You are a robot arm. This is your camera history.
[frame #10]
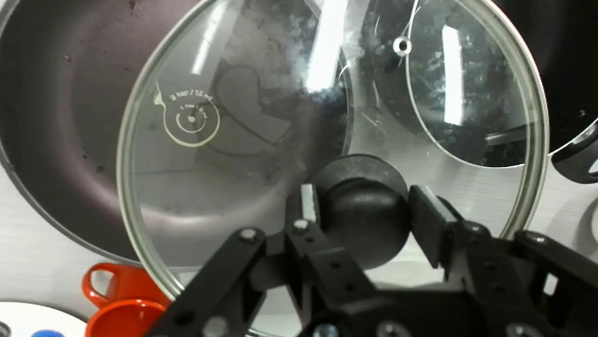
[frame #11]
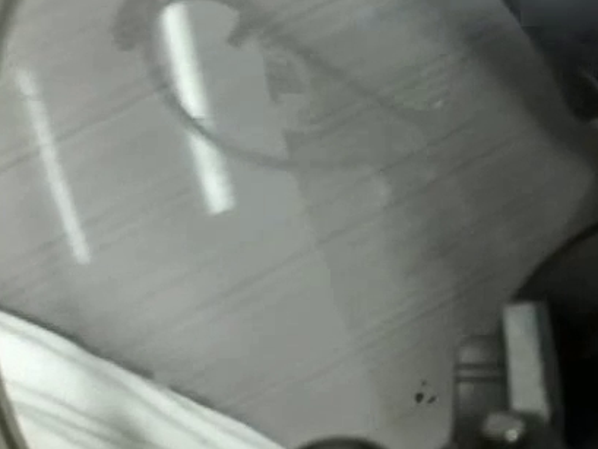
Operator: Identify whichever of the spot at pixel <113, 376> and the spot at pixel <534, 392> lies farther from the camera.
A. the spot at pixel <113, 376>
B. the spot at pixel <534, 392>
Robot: A
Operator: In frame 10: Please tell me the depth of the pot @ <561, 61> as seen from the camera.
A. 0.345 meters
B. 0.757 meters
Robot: A
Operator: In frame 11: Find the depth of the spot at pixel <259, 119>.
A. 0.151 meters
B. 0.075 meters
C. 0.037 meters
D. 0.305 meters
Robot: D
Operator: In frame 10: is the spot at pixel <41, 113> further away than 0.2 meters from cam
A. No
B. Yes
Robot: B
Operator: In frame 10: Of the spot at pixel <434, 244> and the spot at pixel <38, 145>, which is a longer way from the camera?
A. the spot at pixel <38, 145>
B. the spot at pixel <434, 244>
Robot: A
